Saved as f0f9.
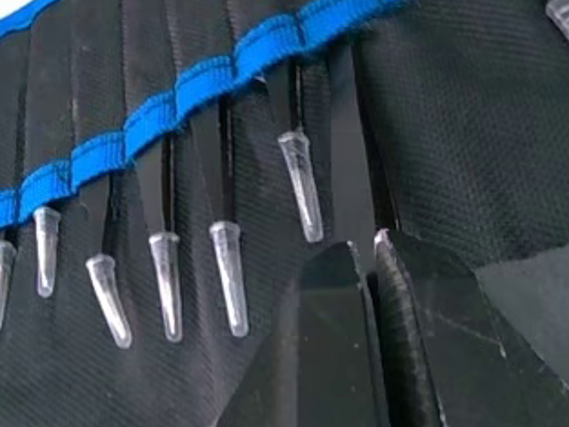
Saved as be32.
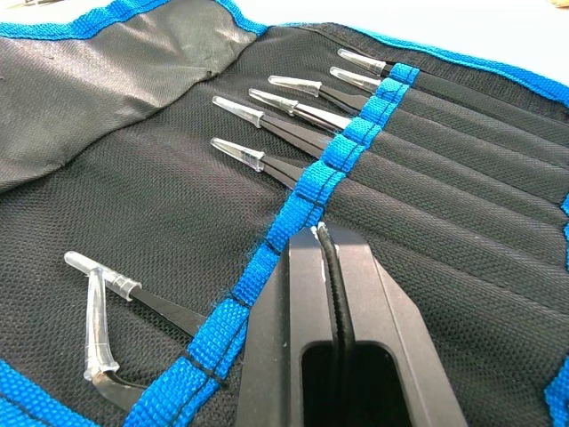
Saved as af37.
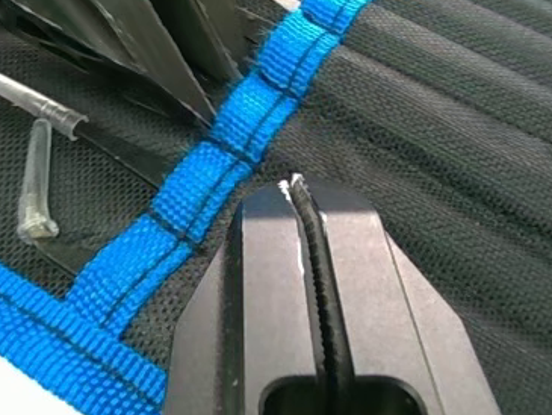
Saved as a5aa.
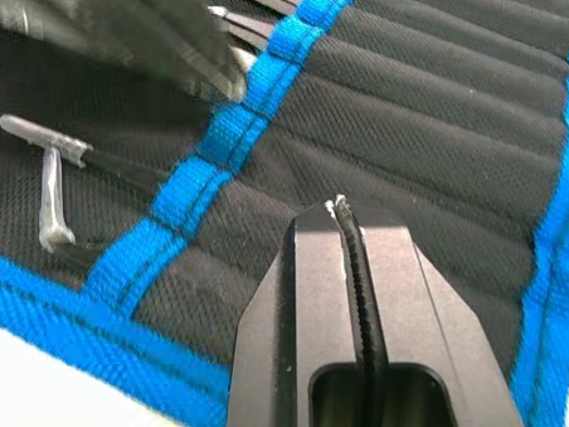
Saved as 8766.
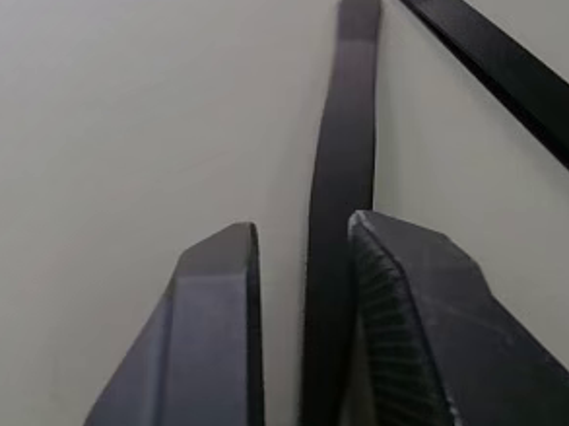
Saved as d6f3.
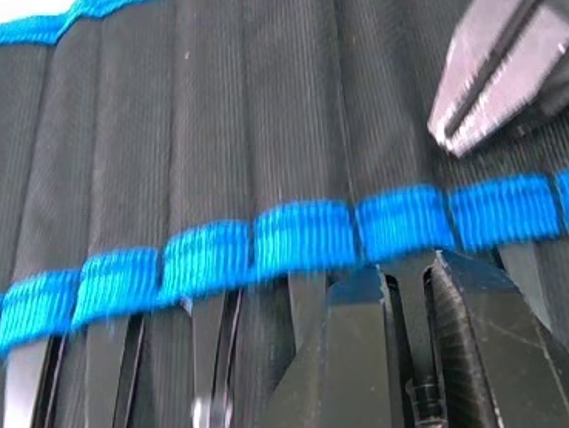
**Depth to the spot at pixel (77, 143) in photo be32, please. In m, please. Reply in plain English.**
It's 0.117 metres away.

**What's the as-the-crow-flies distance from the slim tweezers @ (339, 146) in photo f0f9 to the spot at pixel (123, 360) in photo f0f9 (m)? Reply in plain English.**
My estimate is 0.060 metres.

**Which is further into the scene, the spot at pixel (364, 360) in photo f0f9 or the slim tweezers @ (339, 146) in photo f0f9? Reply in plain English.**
The slim tweezers @ (339, 146) in photo f0f9, by depth.

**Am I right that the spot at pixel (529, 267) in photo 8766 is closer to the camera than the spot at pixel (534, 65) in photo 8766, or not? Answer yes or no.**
Yes.

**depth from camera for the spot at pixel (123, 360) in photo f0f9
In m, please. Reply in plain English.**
About 0.143 metres from the camera.

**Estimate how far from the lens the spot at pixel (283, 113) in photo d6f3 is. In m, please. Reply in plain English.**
0.122 metres.

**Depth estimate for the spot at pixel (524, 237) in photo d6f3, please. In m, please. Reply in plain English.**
0.100 metres or so.

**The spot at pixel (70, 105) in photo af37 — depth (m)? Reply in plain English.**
It's about 0.116 metres away.

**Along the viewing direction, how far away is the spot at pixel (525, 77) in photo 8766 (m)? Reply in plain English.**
0.132 metres, roughly.

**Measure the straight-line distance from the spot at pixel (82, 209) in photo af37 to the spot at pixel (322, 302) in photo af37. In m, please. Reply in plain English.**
I get 0.059 metres.

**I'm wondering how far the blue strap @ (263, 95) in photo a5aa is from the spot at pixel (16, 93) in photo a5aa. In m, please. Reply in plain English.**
It's about 0.061 metres.

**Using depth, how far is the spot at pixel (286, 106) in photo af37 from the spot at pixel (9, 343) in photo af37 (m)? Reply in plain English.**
They're about 0.068 metres apart.

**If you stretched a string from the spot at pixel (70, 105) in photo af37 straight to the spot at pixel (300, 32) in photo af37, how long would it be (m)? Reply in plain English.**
0.052 metres

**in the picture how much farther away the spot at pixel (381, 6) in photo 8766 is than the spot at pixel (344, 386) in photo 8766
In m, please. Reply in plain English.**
Something like 0.052 metres.

